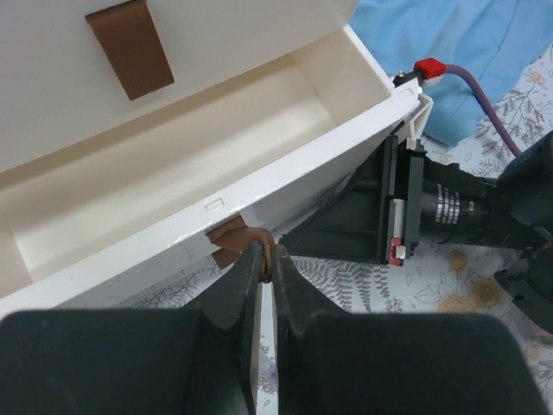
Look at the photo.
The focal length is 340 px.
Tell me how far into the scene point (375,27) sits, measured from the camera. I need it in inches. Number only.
14.2

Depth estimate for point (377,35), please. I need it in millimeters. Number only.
361

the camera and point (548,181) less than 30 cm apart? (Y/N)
Y.

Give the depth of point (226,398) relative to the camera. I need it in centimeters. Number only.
6.5

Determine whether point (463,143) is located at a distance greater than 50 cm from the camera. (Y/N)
N.

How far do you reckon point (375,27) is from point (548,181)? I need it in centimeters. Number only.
24.8

